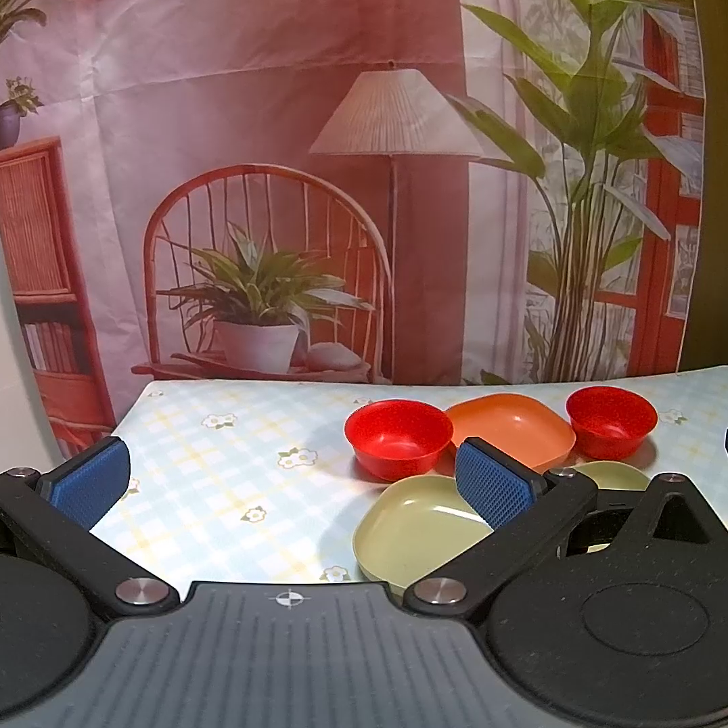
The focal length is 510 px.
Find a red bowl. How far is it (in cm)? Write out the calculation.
Pixel: (396, 437)
Edge pixels: (354, 449), (452, 425)
Size in the image = sqrt((452 - 354)^2 + (449 - 425)^2) = 101 px
Physical size ≈ 11.4 cm
Distance from the camera = focal length * physical size / size in the image = 510 * 11.4 / 101 = 57.6 cm
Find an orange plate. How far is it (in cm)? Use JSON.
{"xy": [524, 427], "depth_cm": 57.2}
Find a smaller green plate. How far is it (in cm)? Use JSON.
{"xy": [419, 522], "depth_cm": 45.9}
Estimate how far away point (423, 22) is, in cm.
60.2
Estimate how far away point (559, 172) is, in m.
0.637
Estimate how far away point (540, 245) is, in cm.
68.5
